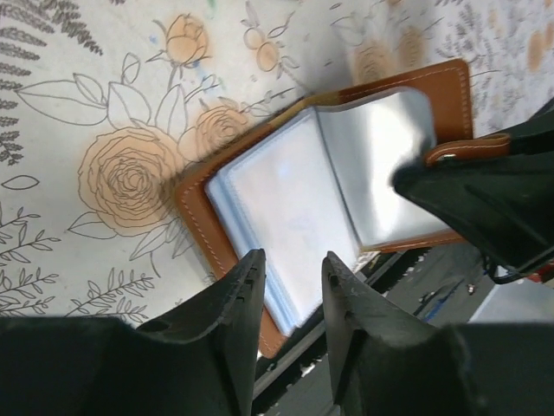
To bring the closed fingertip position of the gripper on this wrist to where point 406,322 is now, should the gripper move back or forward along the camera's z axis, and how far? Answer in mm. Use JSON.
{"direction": "back", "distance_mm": 73}

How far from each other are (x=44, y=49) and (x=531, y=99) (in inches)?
16.79

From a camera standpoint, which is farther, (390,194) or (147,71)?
(390,194)

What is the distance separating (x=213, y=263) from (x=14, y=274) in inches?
2.69

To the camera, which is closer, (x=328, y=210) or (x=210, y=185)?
(x=210, y=185)

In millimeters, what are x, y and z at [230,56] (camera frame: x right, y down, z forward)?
(-19, -64, 158)

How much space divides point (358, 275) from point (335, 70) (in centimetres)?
13.7

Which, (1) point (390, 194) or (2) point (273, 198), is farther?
(1) point (390, 194)

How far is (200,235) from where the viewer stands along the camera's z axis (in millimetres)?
154

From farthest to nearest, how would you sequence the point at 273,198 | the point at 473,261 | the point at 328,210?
the point at 473,261 → the point at 328,210 → the point at 273,198

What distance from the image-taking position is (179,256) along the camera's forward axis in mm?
160

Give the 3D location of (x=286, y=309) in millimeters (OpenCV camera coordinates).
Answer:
(5, 50, 182)

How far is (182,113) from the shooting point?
15.0 cm

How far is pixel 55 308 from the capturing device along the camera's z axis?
0.439ft

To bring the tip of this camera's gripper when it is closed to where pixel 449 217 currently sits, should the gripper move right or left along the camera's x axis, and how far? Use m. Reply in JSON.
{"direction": "right", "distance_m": 0.085}

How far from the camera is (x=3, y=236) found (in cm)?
12.1

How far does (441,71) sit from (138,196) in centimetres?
13.7

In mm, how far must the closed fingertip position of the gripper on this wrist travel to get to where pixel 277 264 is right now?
26

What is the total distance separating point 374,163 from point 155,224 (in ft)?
0.34

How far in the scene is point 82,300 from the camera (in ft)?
0.46

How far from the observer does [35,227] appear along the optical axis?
126 millimetres

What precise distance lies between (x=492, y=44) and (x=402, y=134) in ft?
0.67

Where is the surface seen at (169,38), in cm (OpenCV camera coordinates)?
(-4.0, -6.3, 14.2)

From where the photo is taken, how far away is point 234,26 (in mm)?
157

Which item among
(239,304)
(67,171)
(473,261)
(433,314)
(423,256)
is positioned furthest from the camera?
(473,261)

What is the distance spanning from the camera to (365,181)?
187 mm

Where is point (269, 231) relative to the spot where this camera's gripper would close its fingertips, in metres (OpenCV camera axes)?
(-0.009, -0.010, 0.019)
